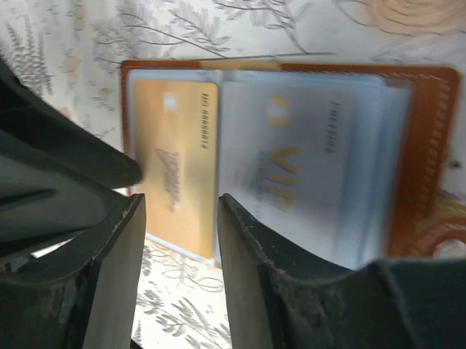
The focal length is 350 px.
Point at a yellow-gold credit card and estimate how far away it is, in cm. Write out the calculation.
Pixel: (172, 109)
Endpoints: (171, 244), (174, 81)
Size in the image = √((174 - 171)² + (244 - 81)²) = 163 px
Physical size ≈ 8.6 cm
Depth = focal length × physical size / size in the image = 350 × 8.6 / 163 = 18.5 cm
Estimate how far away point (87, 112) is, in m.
0.25
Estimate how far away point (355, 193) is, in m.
0.12
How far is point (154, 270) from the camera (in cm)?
22.8
